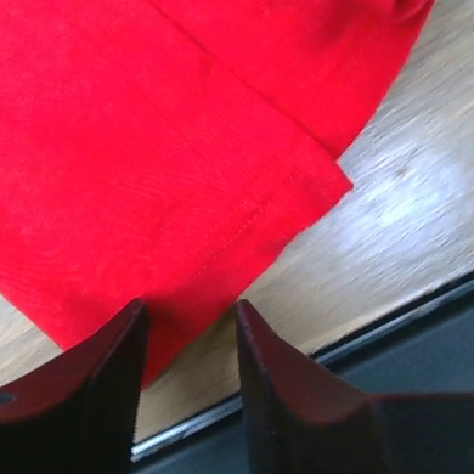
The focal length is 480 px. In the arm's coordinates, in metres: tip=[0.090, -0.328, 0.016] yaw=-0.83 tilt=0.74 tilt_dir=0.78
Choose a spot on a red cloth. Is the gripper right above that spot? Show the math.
Red cloth: pixel (112, 128)
Where the gripper would land: (188, 311)
Offset right in the picture ≈ -0.023 m
Offset up in the picture ≈ 0.056 m
Picture right, in the arm's axes = (cos(yaw), sin(yaw)) = (cos(-0.83), sin(-0.83)) = (0.675, -0.738)
Picture up, in the arm's axes = (-sin(yaw), cos(yaw)) = (0.738, 0.675)
Move = offset right × picture right + offset up × picture up = -0.023 × (0.675, -0.738) + 0.056 × (0.738, 0.675) = (0.026, 0.055) m
New position = tip + move = (0.090, -0.328) + (0.026, 0.055) = (0.116, -0.273) m
Distance to move = √(0.026² + 0.055²) = 0.061 m
Lined up (within 0.02 m)? 0.061 ≥ 0.02, so no
